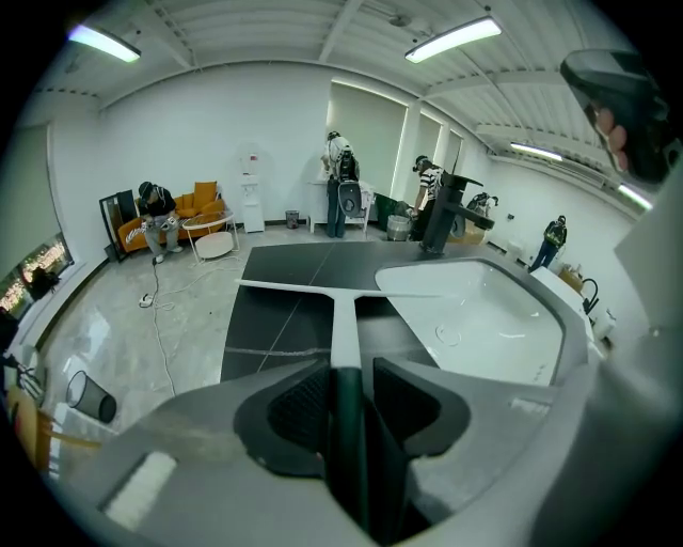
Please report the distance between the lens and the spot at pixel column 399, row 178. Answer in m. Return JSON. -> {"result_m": 2.77}
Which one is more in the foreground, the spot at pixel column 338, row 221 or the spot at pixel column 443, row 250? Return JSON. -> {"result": "spot at pixel column 443, row 250"}
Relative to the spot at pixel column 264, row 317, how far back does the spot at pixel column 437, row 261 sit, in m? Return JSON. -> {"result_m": 0.16}
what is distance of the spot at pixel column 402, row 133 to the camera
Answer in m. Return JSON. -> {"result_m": 2.28}
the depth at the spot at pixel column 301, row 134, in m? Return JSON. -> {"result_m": 1.86}
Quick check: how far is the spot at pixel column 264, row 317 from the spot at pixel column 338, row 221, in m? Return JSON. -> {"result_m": 2.22}
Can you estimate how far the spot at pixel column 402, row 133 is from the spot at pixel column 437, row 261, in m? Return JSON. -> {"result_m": 3.39}
